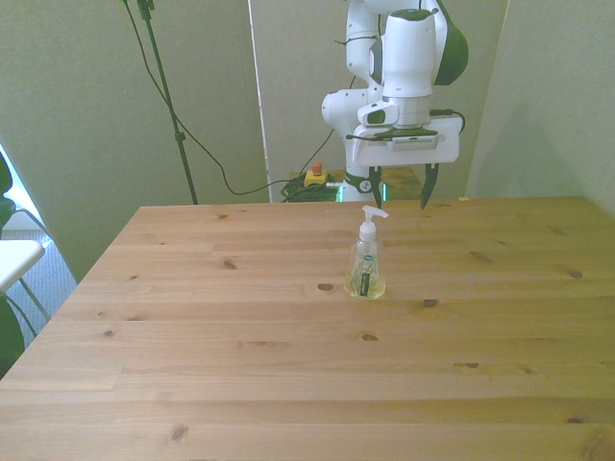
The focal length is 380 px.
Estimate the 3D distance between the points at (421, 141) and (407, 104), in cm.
8.3
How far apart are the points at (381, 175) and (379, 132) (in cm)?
8.7
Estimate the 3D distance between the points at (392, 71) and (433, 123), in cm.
12.0
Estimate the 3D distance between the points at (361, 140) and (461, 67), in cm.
22.7
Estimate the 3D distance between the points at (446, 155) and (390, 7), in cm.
35.5
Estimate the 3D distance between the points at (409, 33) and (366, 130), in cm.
16.1
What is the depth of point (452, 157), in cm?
69.0
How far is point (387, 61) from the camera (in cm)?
61.9
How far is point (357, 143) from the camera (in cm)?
67.8
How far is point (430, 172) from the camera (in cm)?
71.1
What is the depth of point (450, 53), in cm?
66.8
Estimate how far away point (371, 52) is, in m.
0.670
